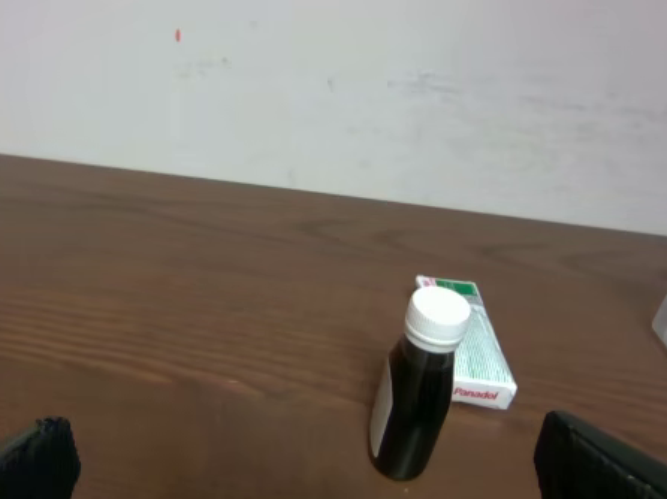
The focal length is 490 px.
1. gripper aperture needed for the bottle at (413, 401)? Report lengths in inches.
Around 1.4in, I'd say.
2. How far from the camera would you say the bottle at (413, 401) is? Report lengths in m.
The depth is 0.249m.
